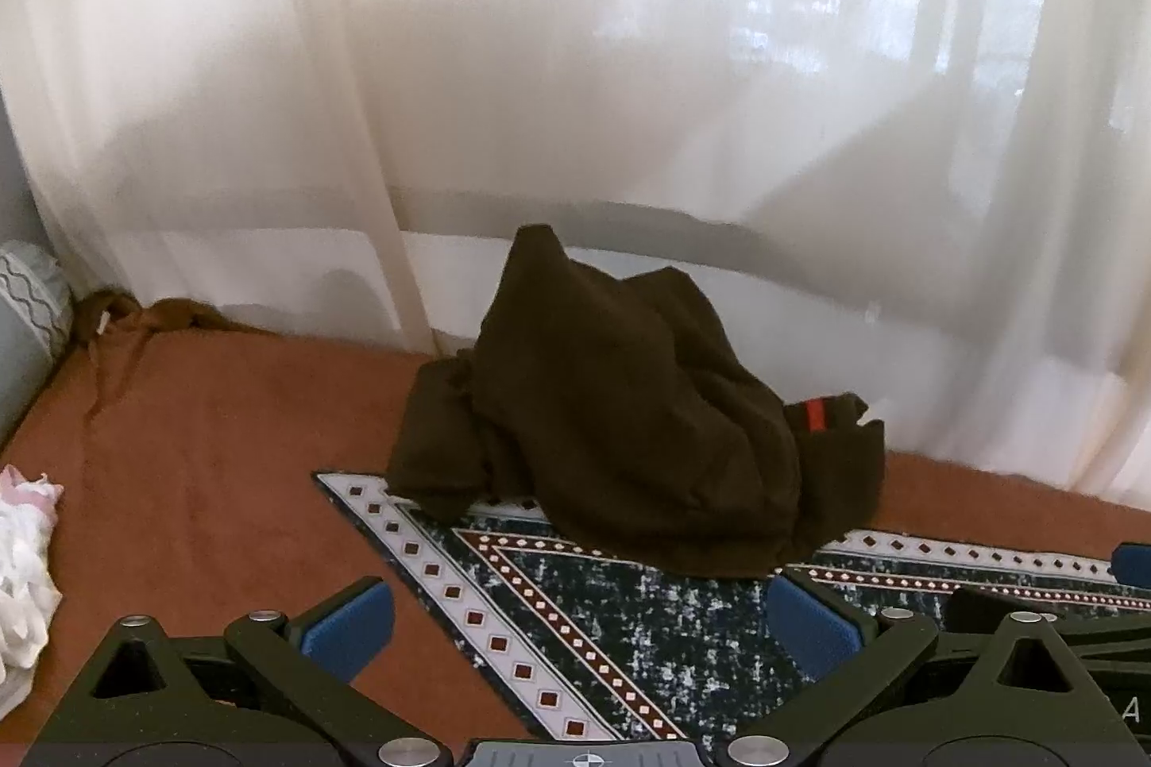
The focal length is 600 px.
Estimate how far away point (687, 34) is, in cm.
30.7
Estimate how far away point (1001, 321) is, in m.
0.369
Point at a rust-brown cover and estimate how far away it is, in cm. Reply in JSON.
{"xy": [202, 471], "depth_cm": 38.5}
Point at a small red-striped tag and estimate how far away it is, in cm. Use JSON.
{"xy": [816, 415], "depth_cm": 38.5}
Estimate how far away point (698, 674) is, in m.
0.301
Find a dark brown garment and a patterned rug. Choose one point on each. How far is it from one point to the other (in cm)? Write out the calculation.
Dark brown garment: at (623, 423), depth ≈ 34.1 cm
Patterned rug: at (639, 637), depth ≈ 31.6 cm
Gap in the image plane ≈ 11.9 cm
Depth gap = 34.1 − 31.6 = 2.5 cm
Distance = √(gap in the image plane² + depth gap²) = √(11.9² + 2.5²) = 12.2 cm
